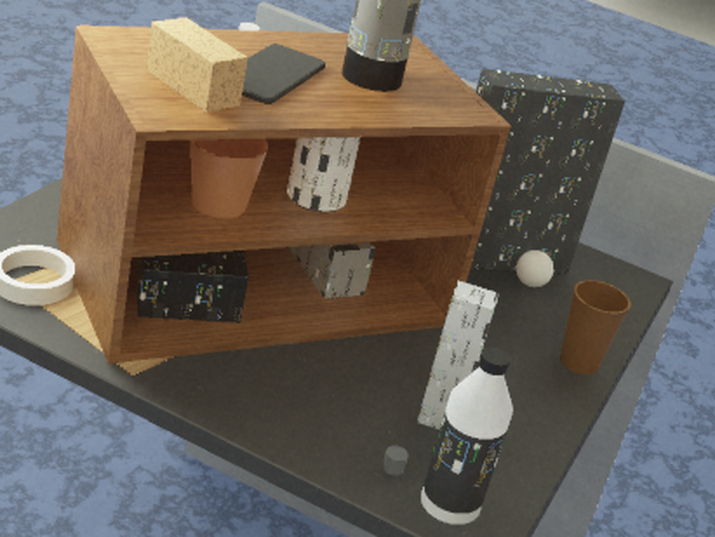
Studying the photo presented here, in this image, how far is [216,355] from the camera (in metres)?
1.456

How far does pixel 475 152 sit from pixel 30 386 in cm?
151.4

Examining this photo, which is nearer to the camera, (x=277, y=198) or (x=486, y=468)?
(x=486, y=468)

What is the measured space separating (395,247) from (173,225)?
0.421m

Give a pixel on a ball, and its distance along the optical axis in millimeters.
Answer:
[534, 268], 1697 millimeters

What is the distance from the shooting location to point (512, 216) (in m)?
1.704

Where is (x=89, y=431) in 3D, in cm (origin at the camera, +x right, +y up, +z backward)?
(-56.2, -34.3, -260.0)

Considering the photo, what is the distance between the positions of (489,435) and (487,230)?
1.756ft

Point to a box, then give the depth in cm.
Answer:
[195, 65], 130.6 cm

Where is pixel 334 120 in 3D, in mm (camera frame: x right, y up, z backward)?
(-25, 167, -1362)

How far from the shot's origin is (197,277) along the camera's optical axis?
1451mm

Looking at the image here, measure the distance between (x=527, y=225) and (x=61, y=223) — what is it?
0.638m

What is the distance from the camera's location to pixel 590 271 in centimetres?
180.2

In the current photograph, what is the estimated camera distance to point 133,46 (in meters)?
1.425

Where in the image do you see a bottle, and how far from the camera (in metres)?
(468, 442), 1.231 metres

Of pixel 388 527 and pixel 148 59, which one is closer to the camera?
pixel 388 527

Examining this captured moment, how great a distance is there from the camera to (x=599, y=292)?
1.571m

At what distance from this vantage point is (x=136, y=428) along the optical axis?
2.637 metres

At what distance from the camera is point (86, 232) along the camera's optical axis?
4.777 ft
